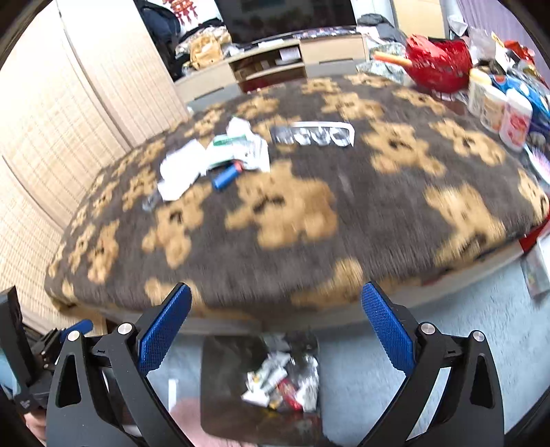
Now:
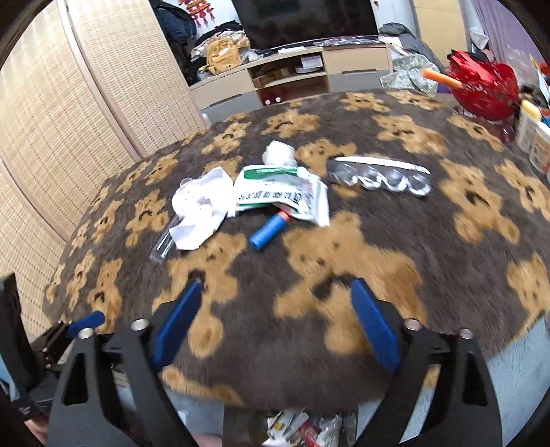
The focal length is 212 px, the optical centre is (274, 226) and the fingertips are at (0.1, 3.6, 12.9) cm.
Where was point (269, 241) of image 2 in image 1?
[227, 184]
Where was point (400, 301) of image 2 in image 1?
[315, 212]
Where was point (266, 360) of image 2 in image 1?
[218, 259]
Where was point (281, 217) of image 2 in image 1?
[235, 169]
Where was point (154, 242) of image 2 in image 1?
[146, 201]
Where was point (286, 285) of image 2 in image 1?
[235, 209]
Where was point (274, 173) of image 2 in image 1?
[232, 140]
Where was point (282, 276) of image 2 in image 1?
[233, 204]
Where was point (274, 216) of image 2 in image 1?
[231, 167]
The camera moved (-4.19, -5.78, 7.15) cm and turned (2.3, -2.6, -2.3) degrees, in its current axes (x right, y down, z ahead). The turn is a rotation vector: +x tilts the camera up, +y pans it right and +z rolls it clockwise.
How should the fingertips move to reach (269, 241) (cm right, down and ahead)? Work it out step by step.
Match in image 1: (227, 184)
Lens distortion: small
Without the rotation = (227, 184) rotated by (-2.3, 2.6, 2.3) degrees = (239, 191)
Parallax in y = 191 − 241 = -50 px
Pixels from centre = 191 − 226 = -35 px
Depth = (focal length × move down − pixels from centre × move ahead) / parallax = (212 × (-5.78) − (-35) × 7.15) / (-50) = (-1225.36 − (-250.25)) / (-50) = -975.11 / (-50) = 19.5 cm
Right of the camera = (x − centre x) × depth / focal length = (269 − 274) × 19.5 / 212 = -0.5 cm
Down from the camera = (y − centre y) × depth / focal length = (241 − 226) × 19.5 / 212 = 1.4 cm
From the fingertips = (right, down, depth) − fingertips = (-0.5, 1.4, 19.5) − (0.1, 3.6, 12.9) = (-0.6, -2.2, 6.6) cm
Would closing now pinch that exact spot? no
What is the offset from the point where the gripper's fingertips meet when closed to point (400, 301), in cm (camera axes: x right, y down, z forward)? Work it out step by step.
Match in image 1: (315, 212)
Lens distortion: too large to triangulate
Depth ≈ 12.5 cm
Right of the camera ≈ 9.0 cm
Down from the camera ≈ 5.4 cm
From the fingertips = (right, down, depth) − fingertips = (9.0, 5.4, 12.5) − (0.1, 3.6, 12.9) = (8.9, 1.8, -0.4) cm
Would closing now pinch that exact spot? no
